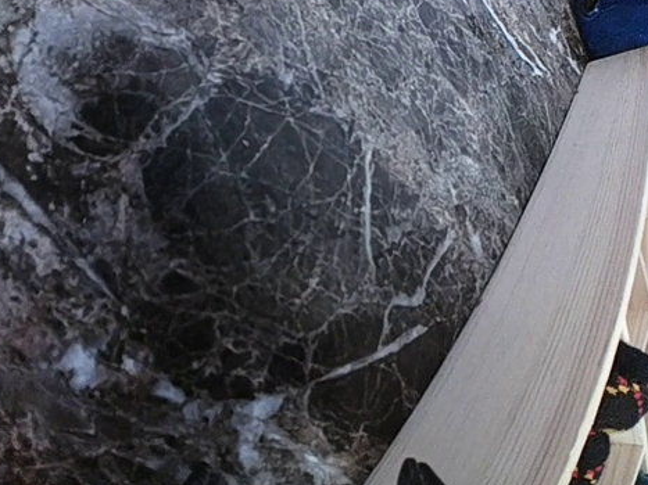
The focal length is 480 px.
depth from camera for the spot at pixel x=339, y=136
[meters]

0.128 m

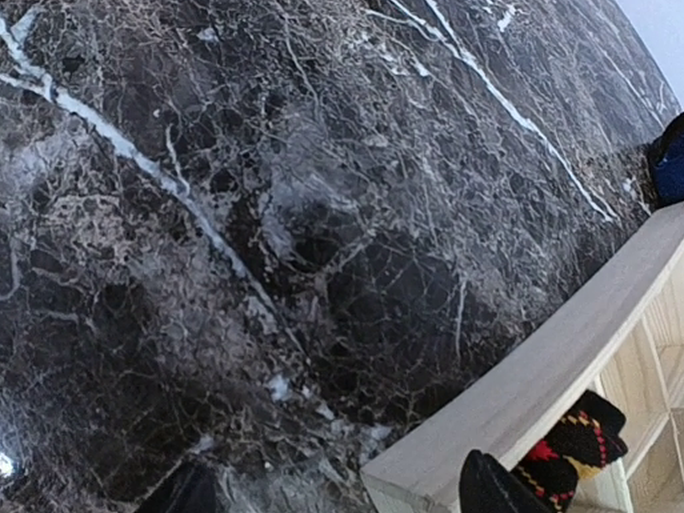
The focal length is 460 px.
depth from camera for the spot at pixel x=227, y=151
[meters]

0.160 m

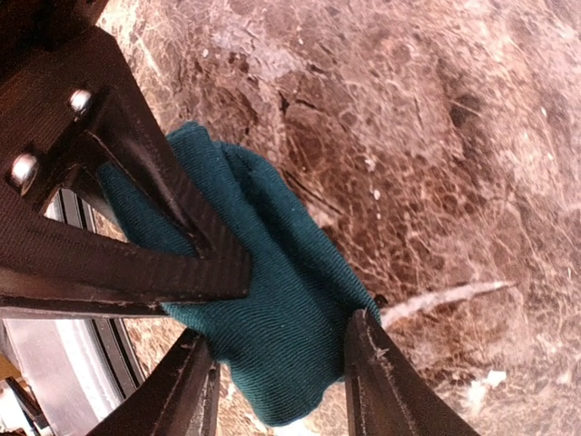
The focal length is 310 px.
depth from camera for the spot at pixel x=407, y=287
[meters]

0.083 m

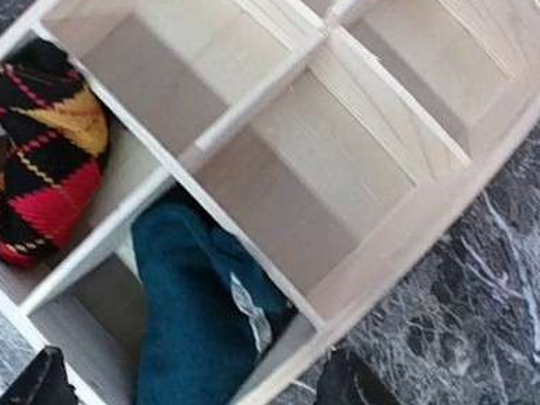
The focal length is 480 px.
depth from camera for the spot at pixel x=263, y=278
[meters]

0.168 m

